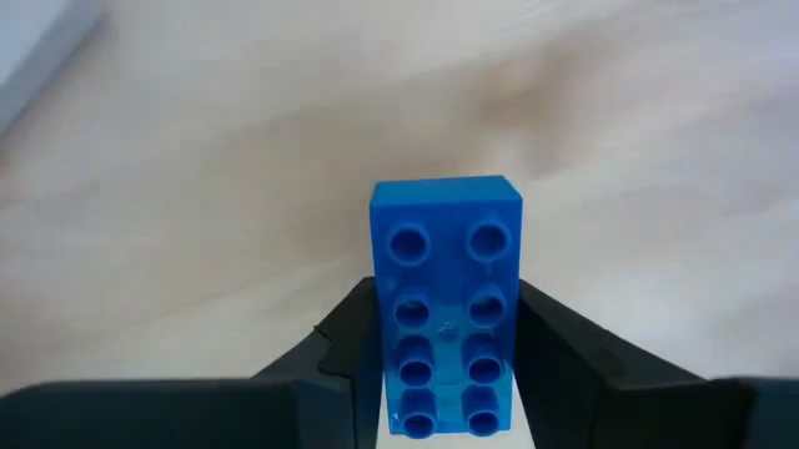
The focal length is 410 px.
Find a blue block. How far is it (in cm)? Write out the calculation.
Pixel: (445, 220)
Endpoints: (379, 308), (515, 305)
Size in pixels = sqrt((515 - 379)^2 + (308 - 305)^2) = 136 px
True size: about 3.0 cm
Depth = focal length * true size / size in pixels = 410 * 3.0 / 136 = 9.0 cm
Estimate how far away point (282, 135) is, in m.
0.127
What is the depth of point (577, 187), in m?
0.169
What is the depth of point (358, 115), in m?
0.131
